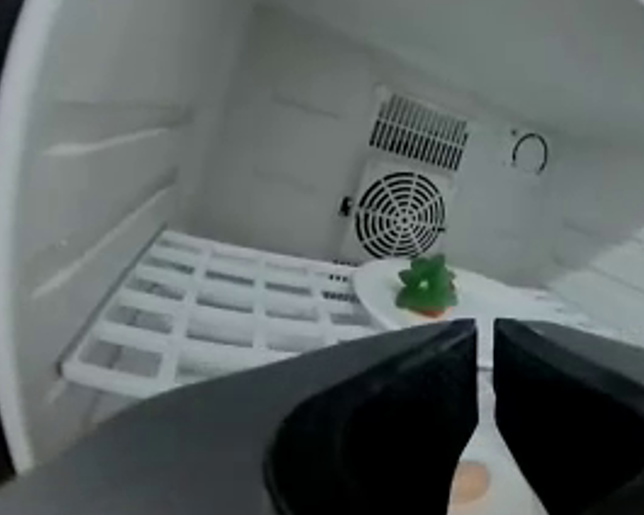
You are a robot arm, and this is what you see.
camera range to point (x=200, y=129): 26.8 cm
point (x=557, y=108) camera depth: 23.8 cm
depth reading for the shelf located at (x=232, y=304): 21.2 cm
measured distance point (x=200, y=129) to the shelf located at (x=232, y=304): 13.1 cm
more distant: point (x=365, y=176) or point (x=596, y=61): Point (x=365, y=176)
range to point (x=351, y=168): 29.7 cm
